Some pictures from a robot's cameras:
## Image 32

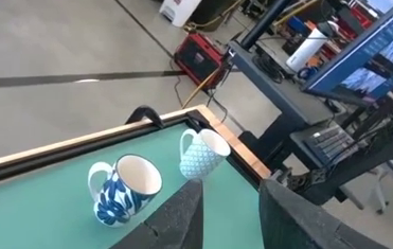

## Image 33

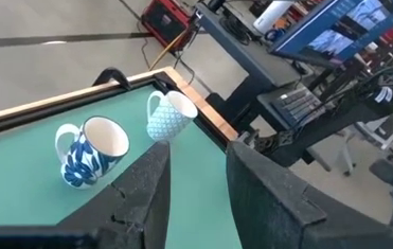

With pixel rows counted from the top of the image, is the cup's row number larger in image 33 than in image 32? no
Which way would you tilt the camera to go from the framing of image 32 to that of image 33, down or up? down
